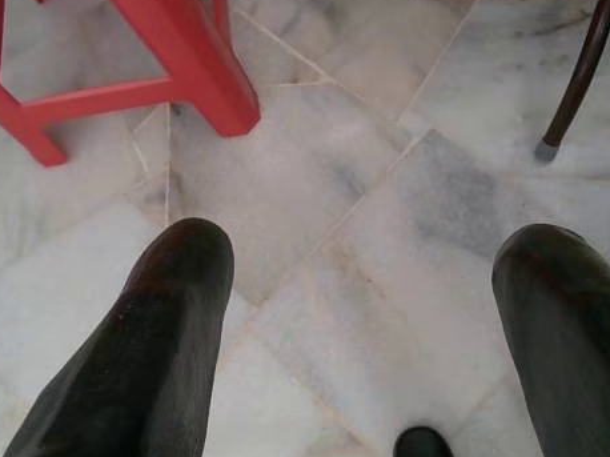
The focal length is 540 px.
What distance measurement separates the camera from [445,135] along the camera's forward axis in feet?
2.341

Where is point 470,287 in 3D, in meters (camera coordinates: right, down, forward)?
(0.201, 0.072, 0.652)

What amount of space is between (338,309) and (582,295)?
0.601 m

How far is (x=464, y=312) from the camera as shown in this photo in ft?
2.116

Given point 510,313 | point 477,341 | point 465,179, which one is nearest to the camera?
point 510,313

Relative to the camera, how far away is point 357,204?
70.5cm

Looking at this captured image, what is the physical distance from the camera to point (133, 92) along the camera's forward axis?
64.4 centimetres

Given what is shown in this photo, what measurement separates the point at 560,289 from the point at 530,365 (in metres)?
0.017

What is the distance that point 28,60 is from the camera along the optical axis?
33.89 inches

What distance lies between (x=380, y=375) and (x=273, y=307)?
6.12 inches

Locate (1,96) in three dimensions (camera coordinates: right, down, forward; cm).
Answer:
(-35.8, -15.5, 64.9)

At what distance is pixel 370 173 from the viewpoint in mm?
715

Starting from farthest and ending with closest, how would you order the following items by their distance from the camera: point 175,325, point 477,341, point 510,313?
point 477,341 > point 510,313 > point 175,325

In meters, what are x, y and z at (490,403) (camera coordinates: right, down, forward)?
(0.213, 0.201, 0.611)

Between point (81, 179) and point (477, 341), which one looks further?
point (81, 179)

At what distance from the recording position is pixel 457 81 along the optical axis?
2.403ft

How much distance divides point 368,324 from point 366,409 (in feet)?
0.327

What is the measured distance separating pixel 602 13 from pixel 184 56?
438mm

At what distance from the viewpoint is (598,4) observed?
1.753 ft

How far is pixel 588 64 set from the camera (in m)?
0.567

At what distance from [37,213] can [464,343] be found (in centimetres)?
60.8

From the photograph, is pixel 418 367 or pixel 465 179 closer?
pixel 418 367

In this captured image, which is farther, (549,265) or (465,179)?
(465,179)
